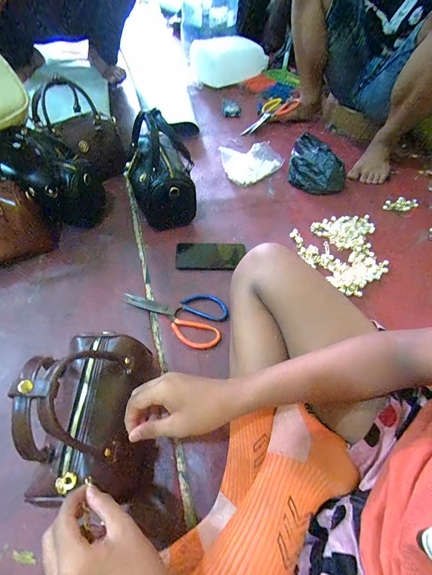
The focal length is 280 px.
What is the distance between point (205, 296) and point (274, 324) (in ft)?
0.636

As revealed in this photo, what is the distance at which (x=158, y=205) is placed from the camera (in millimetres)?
685

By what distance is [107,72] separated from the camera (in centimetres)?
125.9

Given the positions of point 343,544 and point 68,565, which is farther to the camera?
point 343,544

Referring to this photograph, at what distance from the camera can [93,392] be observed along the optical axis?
1.191 ft

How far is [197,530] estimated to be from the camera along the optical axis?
0.365 meters

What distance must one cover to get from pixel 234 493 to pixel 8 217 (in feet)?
2.169

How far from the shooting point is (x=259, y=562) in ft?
1.006

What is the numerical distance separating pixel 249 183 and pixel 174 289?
1.508 feet

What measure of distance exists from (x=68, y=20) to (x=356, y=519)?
69.65 inches

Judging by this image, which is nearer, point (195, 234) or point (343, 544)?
point (343, 544)

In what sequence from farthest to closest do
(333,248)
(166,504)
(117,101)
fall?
(117,101)
(333,248)
(166,504)

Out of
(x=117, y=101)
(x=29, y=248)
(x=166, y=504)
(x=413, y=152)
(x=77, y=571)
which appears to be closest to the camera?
(x=77, y=571)

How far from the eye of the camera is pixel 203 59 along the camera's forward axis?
1231 millimetres

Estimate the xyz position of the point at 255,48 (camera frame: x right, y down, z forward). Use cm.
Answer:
(15.5, -94.8, 112.6)

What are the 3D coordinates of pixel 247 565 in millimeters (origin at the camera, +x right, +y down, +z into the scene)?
(34, 304, 301)

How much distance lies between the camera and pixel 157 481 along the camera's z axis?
0.427 metres

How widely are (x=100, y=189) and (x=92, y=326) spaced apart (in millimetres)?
363

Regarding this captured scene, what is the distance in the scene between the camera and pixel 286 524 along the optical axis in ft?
1.065

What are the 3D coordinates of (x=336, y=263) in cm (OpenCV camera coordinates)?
(29.4, -5.9, 69.0)

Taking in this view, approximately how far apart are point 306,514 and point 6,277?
2.348 ft

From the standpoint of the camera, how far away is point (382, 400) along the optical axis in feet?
1.193

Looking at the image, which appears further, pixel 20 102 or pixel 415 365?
pixel 20 102
